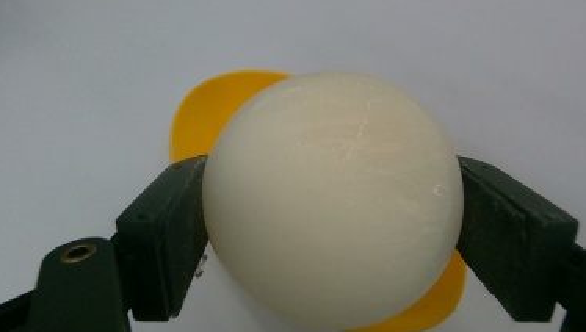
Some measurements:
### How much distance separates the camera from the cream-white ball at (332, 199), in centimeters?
Approximately 7.6 cm

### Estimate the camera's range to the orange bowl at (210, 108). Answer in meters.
Approximately 0.148 m

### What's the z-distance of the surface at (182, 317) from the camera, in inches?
Approximately 6.5 in

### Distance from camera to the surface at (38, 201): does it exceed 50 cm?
No

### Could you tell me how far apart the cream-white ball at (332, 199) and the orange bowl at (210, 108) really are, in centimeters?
Approximately 9.0 cm

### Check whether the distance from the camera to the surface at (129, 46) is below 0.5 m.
Yes

